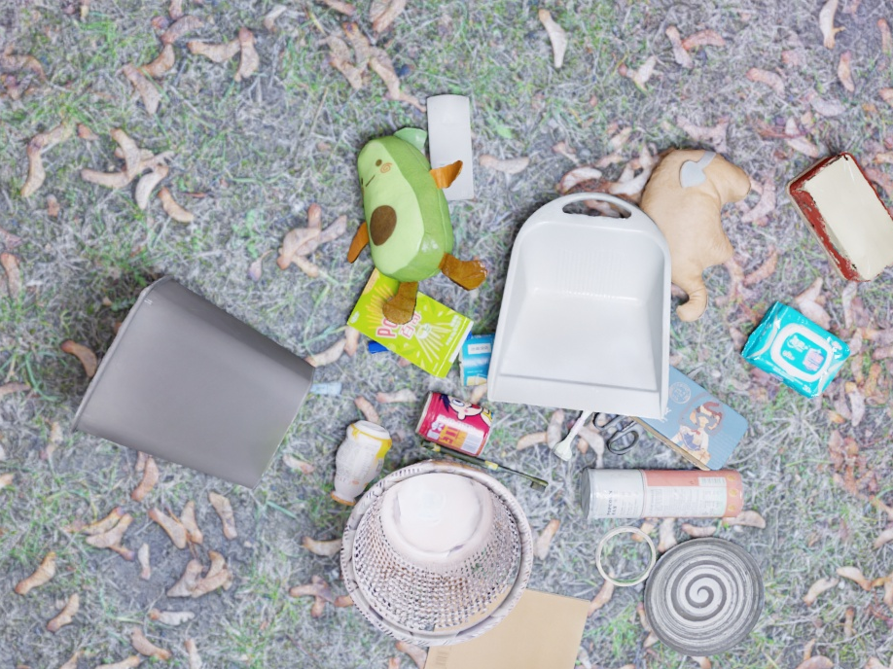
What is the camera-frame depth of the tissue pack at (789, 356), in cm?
124.3
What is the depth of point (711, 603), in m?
1.274
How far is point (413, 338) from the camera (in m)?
1.139
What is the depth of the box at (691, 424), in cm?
121.1
